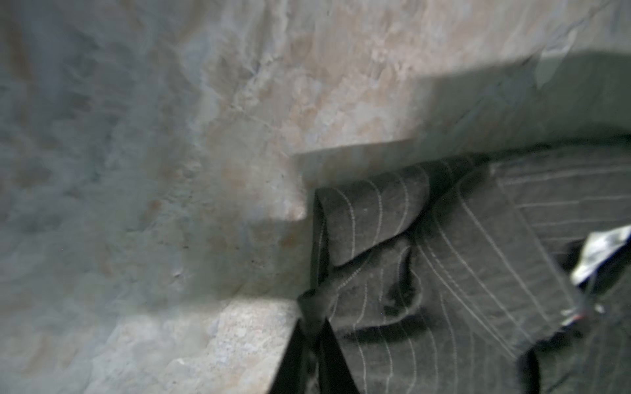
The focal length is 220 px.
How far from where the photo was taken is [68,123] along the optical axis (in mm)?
61

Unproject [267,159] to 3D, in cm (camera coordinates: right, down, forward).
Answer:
(-1.6, -1.4, 8.0)

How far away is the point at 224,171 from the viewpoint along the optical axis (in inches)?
3.03

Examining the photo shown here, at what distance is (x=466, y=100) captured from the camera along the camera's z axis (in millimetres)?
96

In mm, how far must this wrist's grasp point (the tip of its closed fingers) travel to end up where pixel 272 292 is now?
22

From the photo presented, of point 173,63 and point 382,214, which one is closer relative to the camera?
point 173,63

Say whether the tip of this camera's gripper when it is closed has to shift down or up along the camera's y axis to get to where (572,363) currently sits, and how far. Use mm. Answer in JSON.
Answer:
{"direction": "down", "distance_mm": 46}

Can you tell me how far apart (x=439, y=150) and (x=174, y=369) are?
0.15 m

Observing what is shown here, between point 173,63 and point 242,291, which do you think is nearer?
point 173,63

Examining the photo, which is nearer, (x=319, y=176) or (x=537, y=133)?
(x=319, y=176)

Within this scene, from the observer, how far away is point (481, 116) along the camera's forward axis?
3.97 inches

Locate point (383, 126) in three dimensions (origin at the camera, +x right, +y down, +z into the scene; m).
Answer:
(0.029, -0.028, 0.088)

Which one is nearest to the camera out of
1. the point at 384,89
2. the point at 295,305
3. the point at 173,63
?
the point at 173,63

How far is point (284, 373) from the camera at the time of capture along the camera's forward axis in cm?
6.5

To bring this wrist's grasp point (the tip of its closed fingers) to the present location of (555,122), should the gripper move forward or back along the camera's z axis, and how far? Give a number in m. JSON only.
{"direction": "forward", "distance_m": 0.022}

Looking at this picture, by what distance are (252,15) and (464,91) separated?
8.8 cm

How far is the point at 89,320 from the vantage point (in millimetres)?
81

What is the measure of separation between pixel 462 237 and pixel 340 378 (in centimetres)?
6.9

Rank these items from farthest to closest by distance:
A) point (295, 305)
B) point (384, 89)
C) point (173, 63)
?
point (295, 305), point (384, 89), point (173, 63)

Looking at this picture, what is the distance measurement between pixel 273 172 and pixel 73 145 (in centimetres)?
5.7

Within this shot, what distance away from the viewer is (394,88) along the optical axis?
0.278 ft

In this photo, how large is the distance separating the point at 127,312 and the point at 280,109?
91mm

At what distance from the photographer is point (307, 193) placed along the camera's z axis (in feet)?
0.29

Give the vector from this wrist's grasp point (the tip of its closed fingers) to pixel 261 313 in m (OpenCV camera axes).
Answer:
(-0.022, -0.003, 0.008)

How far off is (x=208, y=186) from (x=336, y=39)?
6.3cm

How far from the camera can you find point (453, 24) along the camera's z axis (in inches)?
3.27

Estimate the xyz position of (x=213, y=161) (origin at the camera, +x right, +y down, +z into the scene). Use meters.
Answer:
(-0.033, -0.013, 0.075)
